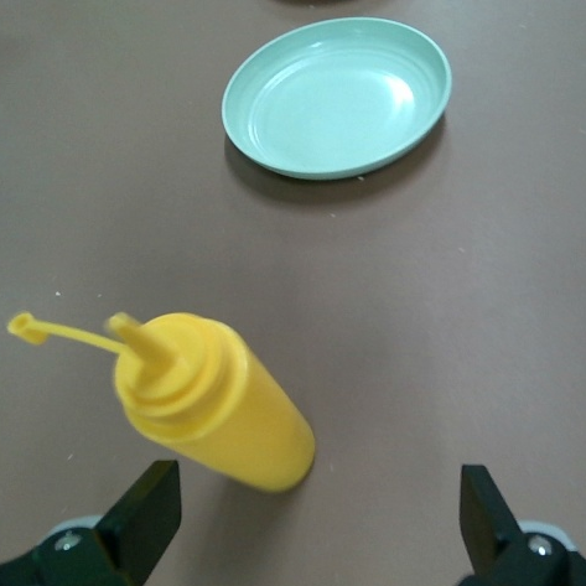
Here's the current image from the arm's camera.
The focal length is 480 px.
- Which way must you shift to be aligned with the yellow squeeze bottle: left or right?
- Left.
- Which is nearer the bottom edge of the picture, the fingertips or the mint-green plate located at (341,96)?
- The fingertips.
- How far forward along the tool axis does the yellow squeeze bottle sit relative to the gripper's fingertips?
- Approx. 0.6cm.
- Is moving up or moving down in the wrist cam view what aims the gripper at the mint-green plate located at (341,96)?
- Up.
